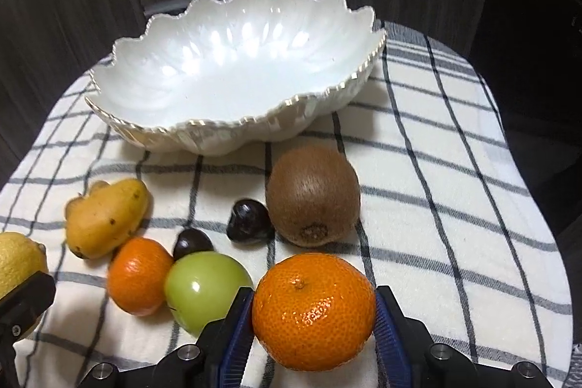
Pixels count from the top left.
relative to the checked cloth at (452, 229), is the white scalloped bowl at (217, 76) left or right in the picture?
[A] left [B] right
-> A
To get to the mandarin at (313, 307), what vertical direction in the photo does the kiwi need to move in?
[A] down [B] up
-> A
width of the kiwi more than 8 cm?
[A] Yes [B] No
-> B
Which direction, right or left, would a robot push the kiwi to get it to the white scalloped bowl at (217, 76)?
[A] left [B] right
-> A
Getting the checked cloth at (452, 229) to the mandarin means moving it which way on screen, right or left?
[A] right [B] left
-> B
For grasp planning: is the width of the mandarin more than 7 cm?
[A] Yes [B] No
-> B
